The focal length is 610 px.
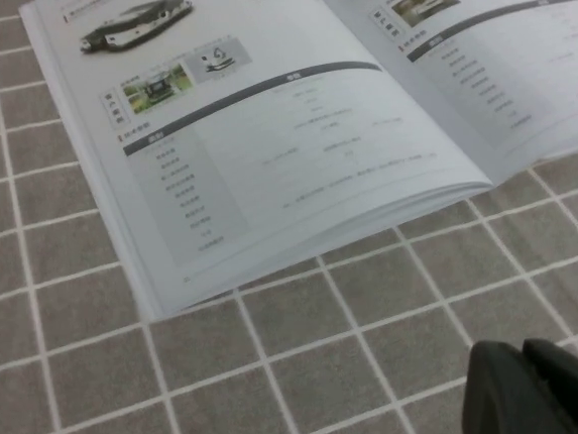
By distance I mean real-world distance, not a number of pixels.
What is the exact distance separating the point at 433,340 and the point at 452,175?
3.98 inches

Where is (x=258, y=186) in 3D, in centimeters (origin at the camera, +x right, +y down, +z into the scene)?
(-1.7, -1.7, 33.9)

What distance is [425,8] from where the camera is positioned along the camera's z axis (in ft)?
1.432

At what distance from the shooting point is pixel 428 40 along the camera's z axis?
0.420m

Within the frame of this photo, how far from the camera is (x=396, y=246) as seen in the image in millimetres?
335

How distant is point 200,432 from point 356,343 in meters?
0.085

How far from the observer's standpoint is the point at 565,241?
1.114 feet

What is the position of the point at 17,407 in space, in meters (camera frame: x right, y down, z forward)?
(-0.125, 0.088, 0.277)

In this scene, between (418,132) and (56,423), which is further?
(418,132)

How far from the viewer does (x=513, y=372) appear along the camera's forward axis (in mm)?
96

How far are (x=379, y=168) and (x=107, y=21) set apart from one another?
0.233 m

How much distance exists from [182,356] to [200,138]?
134mm

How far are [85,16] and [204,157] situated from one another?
0.176 metres

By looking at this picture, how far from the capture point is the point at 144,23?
0.430 m

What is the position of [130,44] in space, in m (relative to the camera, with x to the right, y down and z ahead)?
(-0.109, -0.118, 0.420)

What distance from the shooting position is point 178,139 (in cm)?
36.5

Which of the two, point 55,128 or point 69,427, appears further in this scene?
point 55,128

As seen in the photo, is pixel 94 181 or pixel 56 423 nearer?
pixel 56 423

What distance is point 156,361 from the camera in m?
0.292

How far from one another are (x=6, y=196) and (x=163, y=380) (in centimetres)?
15.3

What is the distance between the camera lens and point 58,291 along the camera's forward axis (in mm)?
315
